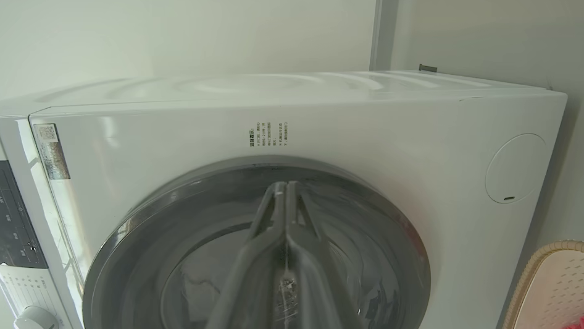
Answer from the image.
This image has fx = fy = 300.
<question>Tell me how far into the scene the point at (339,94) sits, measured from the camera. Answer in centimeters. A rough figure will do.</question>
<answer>Approx. 44 cm</answer>
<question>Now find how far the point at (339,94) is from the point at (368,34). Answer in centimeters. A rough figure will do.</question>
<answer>Approx. 65 cm</answer>
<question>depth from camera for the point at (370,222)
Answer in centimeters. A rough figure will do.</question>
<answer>Approx. 42 cm</answer>
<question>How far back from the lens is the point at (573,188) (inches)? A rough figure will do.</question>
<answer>Approx. 18 in</answer>
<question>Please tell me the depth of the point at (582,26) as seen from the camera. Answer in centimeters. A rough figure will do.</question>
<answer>Approx. 44 cm</answer>
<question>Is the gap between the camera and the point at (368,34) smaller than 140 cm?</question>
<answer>Yes</answer>
